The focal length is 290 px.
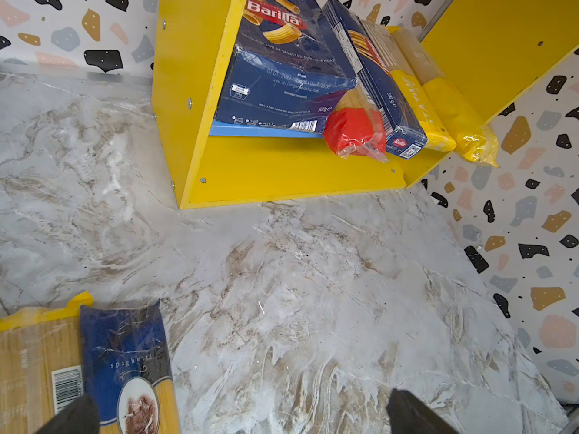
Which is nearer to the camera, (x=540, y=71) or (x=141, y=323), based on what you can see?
(x=141, y=323)

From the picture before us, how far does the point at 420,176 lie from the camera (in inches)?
26.03

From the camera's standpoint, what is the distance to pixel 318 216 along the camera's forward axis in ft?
1.70

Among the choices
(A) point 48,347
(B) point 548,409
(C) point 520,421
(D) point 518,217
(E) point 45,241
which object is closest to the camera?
(A) point 48,347

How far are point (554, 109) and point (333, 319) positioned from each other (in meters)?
0.54

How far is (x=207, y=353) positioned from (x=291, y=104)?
269mm

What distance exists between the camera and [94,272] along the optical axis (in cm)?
30.4

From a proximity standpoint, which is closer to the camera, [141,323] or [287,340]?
[141,323]

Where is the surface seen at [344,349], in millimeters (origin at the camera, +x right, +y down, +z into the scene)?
(74, 173, 407)

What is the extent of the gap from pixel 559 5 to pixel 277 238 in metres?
0.48

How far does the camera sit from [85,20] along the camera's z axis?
1.386 feet

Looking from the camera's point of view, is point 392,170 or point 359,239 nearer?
point 359,239

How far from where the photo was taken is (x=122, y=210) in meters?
0.36

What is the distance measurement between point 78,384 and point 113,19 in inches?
18.83

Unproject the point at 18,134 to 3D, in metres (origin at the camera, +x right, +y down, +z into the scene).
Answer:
(-0.350, -0.100, 0.342)

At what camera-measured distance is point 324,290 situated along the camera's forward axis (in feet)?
1.45

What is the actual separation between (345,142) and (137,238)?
274mm

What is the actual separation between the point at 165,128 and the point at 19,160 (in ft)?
0.61

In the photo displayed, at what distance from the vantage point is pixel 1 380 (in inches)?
8.00

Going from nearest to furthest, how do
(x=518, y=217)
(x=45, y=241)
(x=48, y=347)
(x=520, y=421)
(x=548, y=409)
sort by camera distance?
(x=48, y=347)
(x=45, y=241)
(x=520, y=421)
(x=548, y=409)
(x=518, y=217)

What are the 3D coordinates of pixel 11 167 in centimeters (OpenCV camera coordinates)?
(-33.9, -5.7, 31.8)

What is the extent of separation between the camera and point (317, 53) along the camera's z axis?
33.4 centimetres

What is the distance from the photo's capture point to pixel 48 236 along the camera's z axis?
29.9 centimetres
